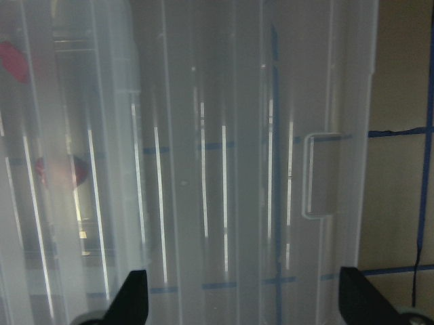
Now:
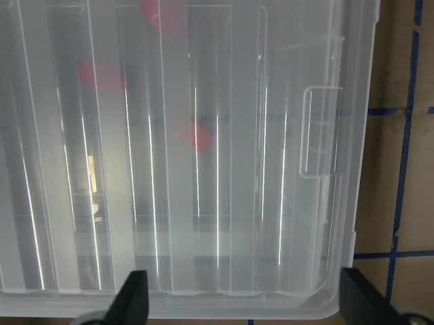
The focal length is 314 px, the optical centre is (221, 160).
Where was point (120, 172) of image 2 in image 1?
out of view
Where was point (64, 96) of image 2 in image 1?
out of view
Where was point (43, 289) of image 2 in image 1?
out of view
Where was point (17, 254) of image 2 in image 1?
out of view
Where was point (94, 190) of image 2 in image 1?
out of view
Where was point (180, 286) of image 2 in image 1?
out of view
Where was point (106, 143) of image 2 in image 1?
out of view
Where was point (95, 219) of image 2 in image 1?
out of view
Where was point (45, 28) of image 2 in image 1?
out of view
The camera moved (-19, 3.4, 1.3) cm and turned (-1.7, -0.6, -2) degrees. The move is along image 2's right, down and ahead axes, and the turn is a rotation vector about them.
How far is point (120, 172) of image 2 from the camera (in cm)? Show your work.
In image 1: out of view, so can't triangulate
Depth ≈ 31.7 cm
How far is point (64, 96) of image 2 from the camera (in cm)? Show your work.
In image 1: out of view, so can't triangulate
Depth ≈ 29.7 cm
